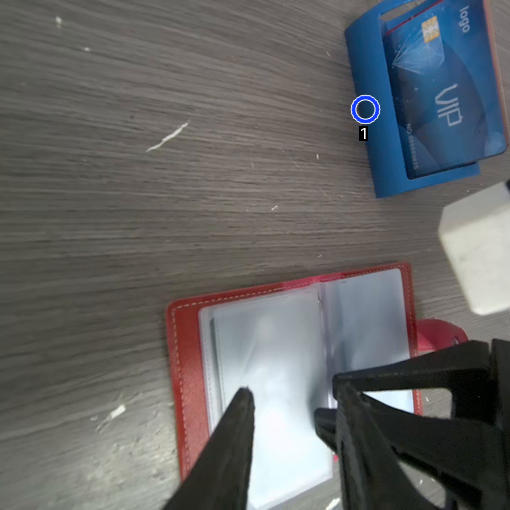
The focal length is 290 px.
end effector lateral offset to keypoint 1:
Right 2.0 in.
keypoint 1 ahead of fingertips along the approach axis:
5.5 in.
